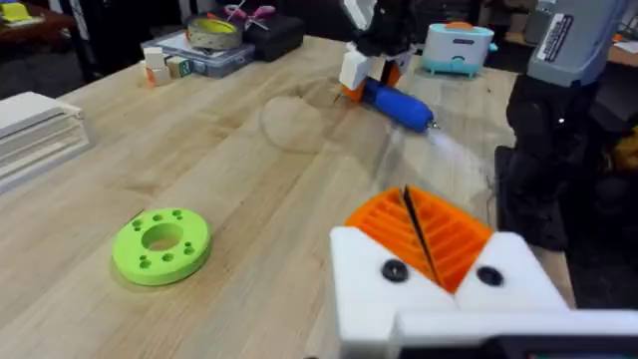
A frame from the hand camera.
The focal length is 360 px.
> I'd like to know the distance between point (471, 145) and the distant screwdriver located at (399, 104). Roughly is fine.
128 mm.
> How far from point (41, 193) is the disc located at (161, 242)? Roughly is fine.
174 mm.
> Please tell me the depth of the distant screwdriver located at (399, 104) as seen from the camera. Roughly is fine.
583 mm.
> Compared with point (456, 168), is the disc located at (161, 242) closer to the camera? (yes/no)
Yes.
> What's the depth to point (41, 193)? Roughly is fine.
415 mm.
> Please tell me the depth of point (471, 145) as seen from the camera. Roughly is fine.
566 mm.
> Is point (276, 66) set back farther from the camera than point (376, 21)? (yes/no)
Yes.
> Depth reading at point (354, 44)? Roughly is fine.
572 mm.
